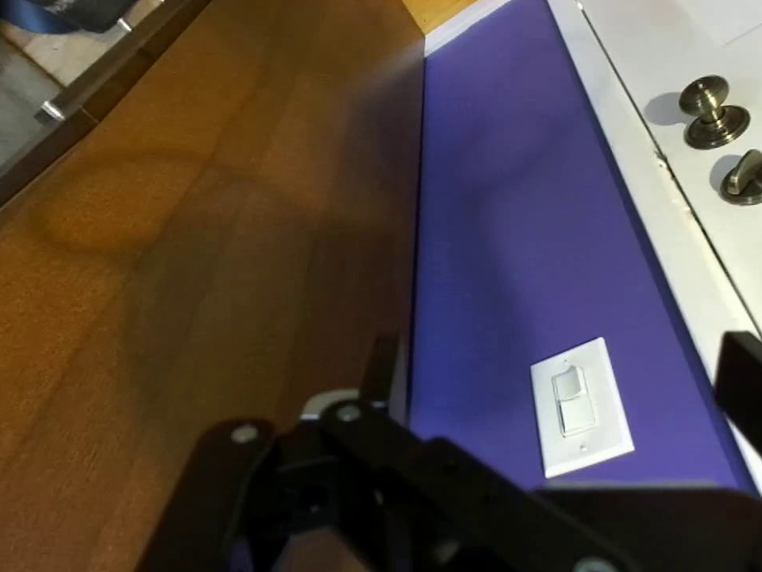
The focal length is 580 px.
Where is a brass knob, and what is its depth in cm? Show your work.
Position in the image: (720, 124)
Edges: (688, 85), (727, 142)
Apparent size = √((727 - 688)² + (142 - 85)²) = 69 px
Real size ≈ 7.6 cm
Depth = focal length × real size / apparent size = 580 × 7.6 / 69 = 63.9 cm
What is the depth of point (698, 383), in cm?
47.6
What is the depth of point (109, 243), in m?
0.411
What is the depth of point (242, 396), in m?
0.448
